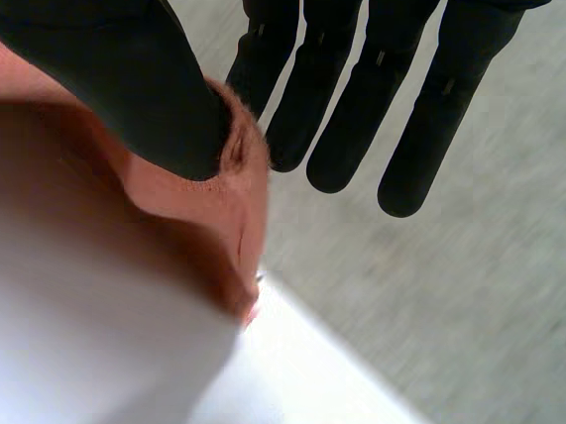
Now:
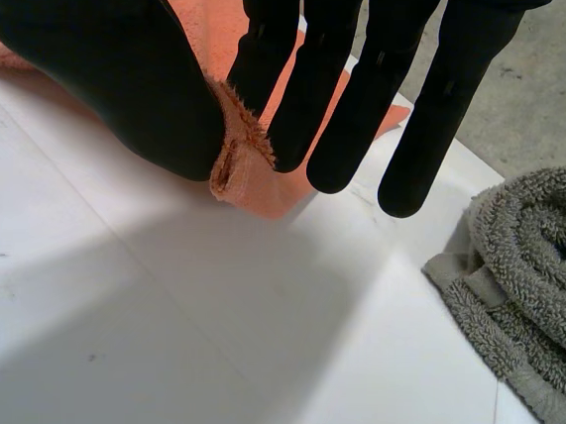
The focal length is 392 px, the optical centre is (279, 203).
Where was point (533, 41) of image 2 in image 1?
[383, 255]
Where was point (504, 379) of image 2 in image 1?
out of view
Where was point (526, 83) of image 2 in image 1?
[380, 292]
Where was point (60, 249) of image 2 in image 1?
out of view
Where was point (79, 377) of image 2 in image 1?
out of view
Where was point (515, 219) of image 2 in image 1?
out of view
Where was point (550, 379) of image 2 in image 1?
out of view
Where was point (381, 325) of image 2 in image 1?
out of view
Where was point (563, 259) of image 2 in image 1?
out of view
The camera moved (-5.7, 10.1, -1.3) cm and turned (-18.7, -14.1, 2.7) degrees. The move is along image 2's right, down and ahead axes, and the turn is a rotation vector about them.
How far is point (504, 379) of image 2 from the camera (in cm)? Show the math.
Match in image 1: out of view, so can't triangulate
Depth ~ 19.0 cm
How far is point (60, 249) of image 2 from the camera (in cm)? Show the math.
Match in image 1: out of view, so can't triangulate
Depth ~ 12.1 cm
